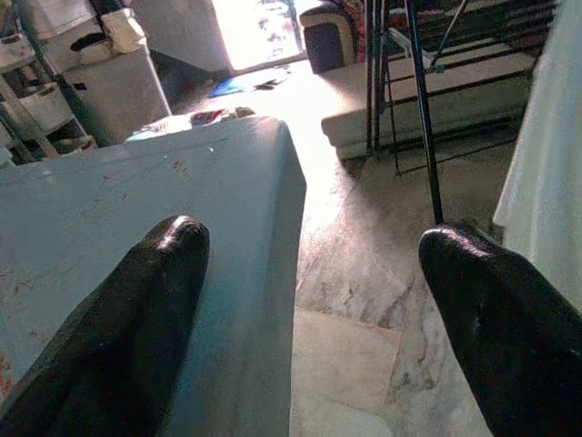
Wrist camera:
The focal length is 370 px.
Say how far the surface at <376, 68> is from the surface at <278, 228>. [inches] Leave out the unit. 45.0
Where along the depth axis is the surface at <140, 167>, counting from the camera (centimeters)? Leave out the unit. 18.9
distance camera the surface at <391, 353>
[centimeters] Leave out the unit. 83.0
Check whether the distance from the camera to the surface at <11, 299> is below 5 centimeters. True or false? false
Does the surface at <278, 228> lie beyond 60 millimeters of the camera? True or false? true
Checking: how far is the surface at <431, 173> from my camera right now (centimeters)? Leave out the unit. 75.1
